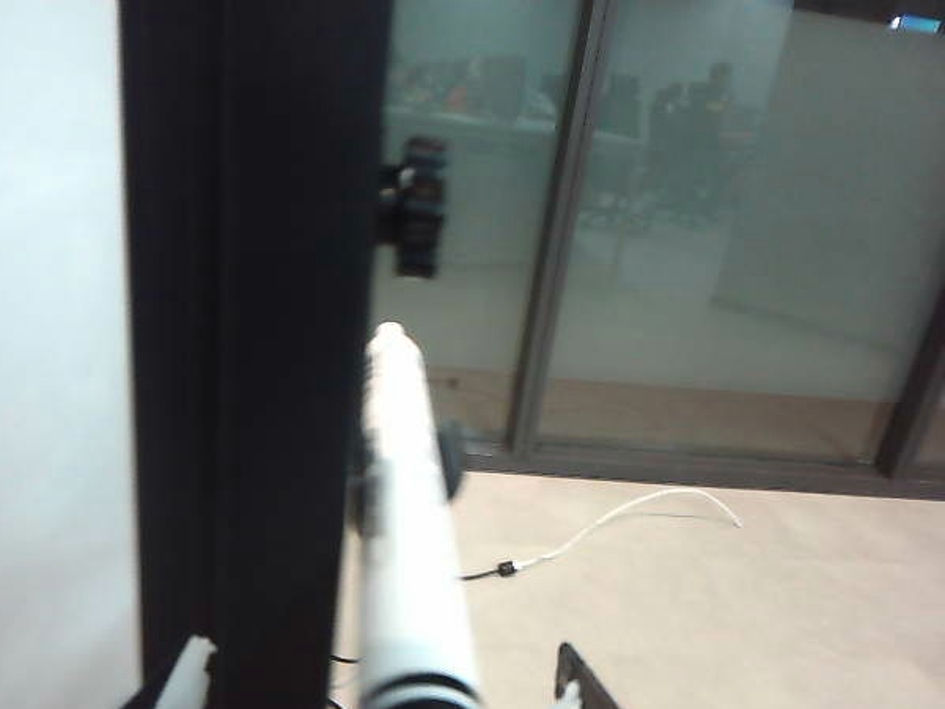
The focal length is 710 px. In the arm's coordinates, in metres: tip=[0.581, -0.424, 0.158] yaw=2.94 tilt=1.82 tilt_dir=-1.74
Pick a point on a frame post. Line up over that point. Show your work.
Frame post: pixel (255, 348)
Going straight down, the gripper lands at: (384, 653)
Error right in the picture ≈ -0.025 m
Error up in the picture ≈ 0.020 m
Picture right, in the arm's axes = (cos(yaw), sin(yaw)) = (cos(2.94), sin(2.94)) = (-0.980, 0.200)
Picture up, in the arm's axes = (-sin(yaw), cos(yaw)) = (-0.200, -0.980)
Move = error right * picture right + error up * picture up = -0.025 * (-0.980, 0.200) + 0.020 * (-0.200, -0.980) = (0.021, -0.025) m
Target = tip + move = (0.581, -0.424) + (0.021, -0.025) = (0.602, -0.449) m
Distance to move = sqrt(0.021^2 + (-0.025)^2) = 0.033 m
Lined up to begin with (within 0.02 m)? 0.033 >= 0.02, so no
